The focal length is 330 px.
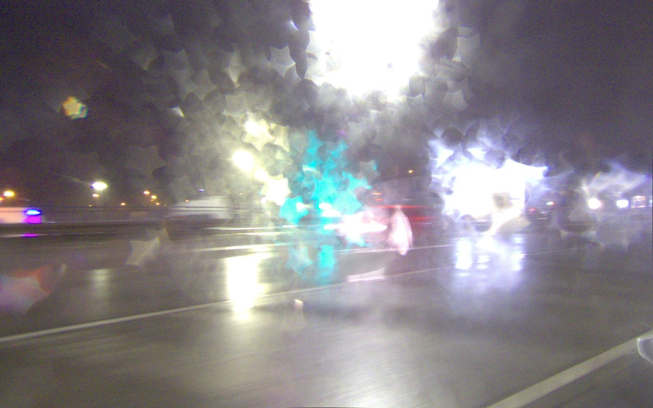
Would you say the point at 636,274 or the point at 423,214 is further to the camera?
the point at 423,214

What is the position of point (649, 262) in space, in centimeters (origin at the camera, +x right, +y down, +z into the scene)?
(833, 142, 872)

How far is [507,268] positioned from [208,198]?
46.3 feet

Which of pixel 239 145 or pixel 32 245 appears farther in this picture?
pixel 239 145

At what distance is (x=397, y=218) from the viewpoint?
12329 millimetres

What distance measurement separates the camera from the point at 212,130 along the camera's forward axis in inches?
539

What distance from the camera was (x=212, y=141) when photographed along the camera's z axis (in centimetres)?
1290

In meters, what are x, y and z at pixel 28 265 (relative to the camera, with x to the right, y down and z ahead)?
(-7.90, 1.48, 8.78)

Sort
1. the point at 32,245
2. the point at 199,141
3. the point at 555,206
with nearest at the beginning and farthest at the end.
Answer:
the point at 32,245
the point at 199,141
the point at 555,206

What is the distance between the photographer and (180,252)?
9.35 metres

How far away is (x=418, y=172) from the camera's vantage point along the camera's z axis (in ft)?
125

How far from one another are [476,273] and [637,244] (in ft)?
33.2

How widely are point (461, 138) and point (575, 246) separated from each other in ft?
30.9

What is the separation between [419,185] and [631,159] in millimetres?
19418

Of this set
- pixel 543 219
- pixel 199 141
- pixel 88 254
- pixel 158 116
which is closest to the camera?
pixel 88 254

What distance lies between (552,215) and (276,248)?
2435 cm

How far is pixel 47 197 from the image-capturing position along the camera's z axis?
12245mm

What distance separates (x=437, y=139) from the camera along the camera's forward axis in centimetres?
2004

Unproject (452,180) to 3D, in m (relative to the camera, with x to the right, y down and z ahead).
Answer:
(14.11, -2.88, 38.16)

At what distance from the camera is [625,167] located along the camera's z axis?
31.6 metres

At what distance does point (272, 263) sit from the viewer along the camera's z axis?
7.85m

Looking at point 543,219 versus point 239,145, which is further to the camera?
point 543,219

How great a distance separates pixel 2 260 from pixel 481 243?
1375cm
